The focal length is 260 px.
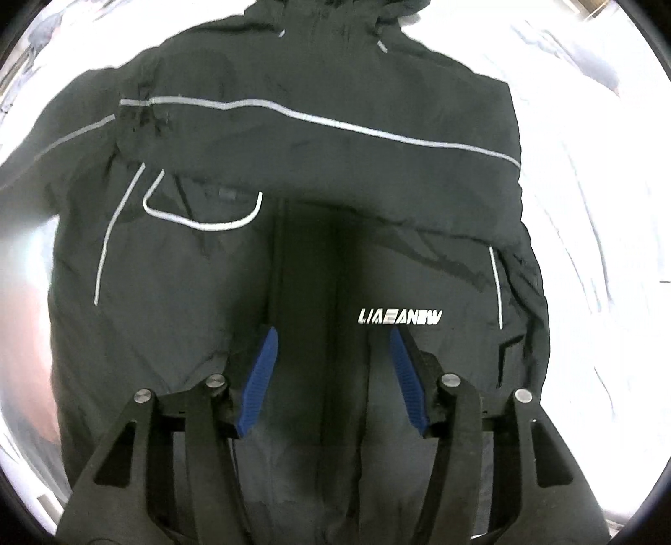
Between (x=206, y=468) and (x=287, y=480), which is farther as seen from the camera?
(x=287, y=480)

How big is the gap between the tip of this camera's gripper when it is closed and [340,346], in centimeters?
3.8

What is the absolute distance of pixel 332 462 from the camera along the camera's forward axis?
0.149 m

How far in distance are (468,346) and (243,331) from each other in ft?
0.559

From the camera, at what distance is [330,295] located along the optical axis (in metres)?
0.168

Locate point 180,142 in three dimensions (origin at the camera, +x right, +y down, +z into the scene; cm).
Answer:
(-12.0, -9.9, 15.8)

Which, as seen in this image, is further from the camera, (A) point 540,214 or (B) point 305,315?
(A) point 540,214

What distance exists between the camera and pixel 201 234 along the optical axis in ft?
0.518

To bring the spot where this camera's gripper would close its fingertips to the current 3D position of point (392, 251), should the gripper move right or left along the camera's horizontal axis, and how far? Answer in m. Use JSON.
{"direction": "right", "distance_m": 0.042}

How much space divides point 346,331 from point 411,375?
0.269ft

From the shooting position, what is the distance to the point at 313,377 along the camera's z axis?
0.158 metres

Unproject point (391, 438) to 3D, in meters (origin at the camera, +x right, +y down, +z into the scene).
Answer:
(0.044, 0.128, 0.157)

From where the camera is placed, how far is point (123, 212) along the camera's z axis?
0.481ft

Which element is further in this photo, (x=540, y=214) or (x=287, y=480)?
(x=540, y=214)

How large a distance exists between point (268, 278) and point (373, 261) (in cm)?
7.2

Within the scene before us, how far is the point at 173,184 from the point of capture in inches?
6.24

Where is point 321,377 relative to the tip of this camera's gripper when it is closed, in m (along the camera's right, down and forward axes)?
(-0.008, 0.036, 0.030)

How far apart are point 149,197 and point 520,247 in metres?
0.321

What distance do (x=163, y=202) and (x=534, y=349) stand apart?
0.351 m

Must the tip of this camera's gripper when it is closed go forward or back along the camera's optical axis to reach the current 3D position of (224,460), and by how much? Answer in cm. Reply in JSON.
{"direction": "back", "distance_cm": 8.2}

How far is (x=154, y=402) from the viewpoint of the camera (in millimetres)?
61

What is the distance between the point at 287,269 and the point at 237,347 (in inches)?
2.43

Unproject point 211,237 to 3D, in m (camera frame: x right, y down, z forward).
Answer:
(-0.082, -0.021, 0.159)

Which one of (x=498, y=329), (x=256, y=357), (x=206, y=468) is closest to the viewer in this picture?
(x=206, y=468)

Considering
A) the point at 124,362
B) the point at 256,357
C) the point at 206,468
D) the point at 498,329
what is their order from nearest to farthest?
1. the point at 206,468
2. the point at 256,357
3. the point at 124,362
4. the point at 498,329

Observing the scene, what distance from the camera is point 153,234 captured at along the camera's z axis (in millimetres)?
151

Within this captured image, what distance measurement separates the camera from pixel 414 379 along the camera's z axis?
8.3cm
